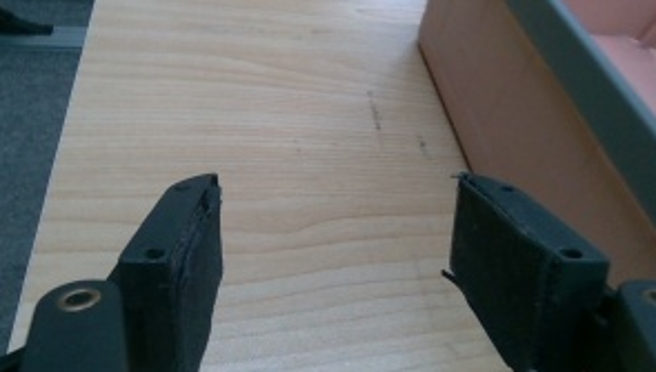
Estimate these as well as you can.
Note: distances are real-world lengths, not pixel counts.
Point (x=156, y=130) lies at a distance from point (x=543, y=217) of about 17.8 centimeters.
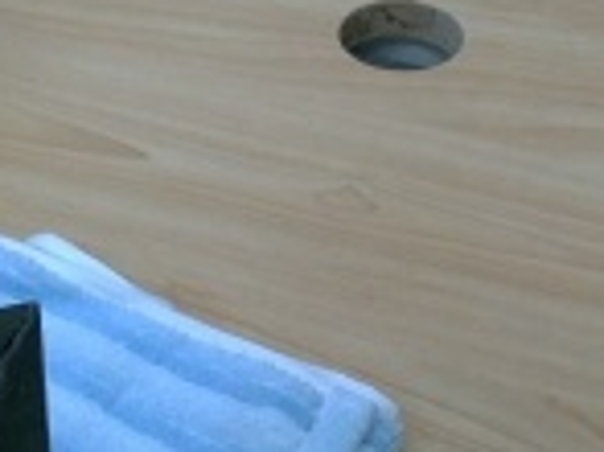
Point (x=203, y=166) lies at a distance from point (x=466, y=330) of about 10.9 centimeters.
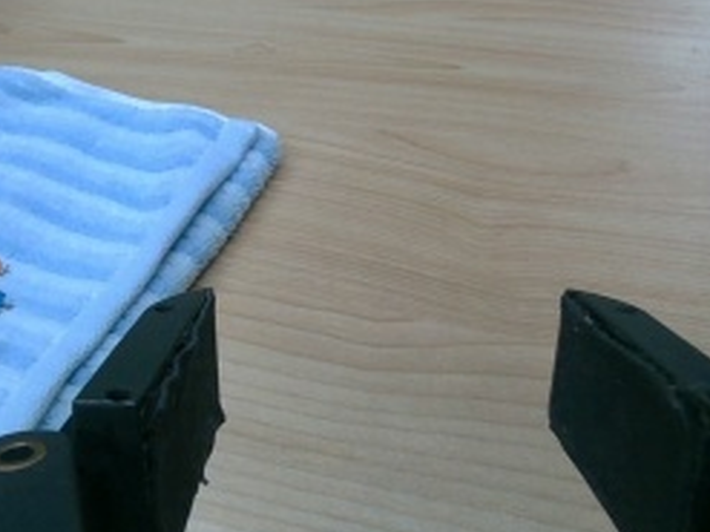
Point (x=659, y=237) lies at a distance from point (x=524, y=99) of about 9.2 centimeters.
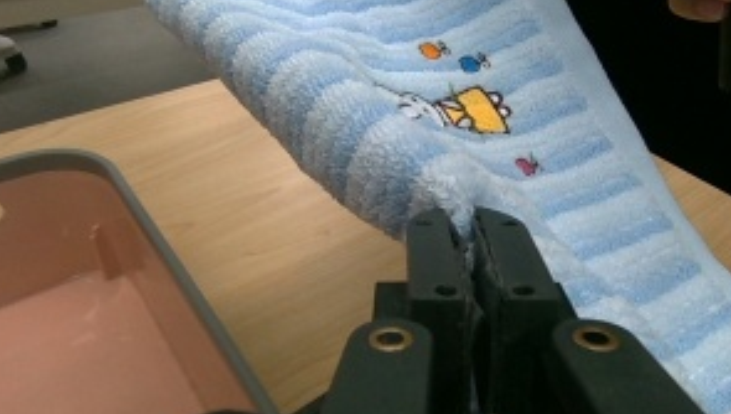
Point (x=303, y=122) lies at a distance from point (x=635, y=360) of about 10.7 centimeters.
